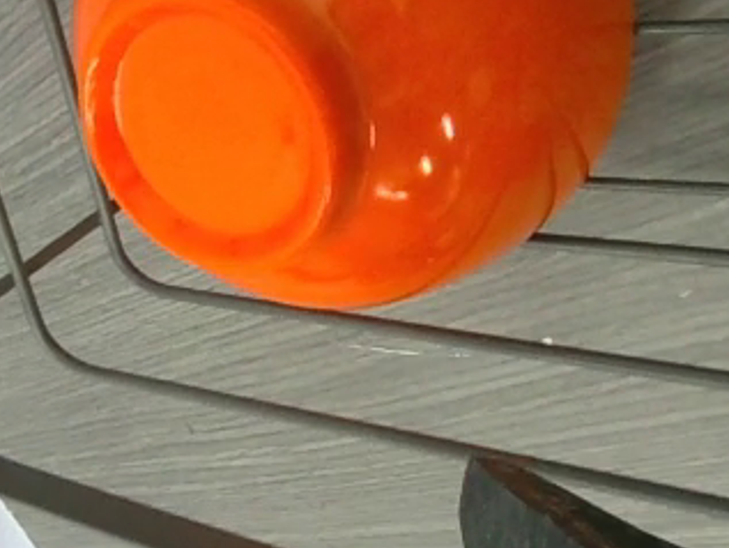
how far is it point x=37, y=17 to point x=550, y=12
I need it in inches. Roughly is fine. 7in.
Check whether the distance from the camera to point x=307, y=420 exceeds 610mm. No.
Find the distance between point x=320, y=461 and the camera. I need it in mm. 325mm.
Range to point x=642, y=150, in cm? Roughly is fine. 23cm.
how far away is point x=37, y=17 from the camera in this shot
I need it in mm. 282mm.
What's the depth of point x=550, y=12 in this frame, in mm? 163mm.
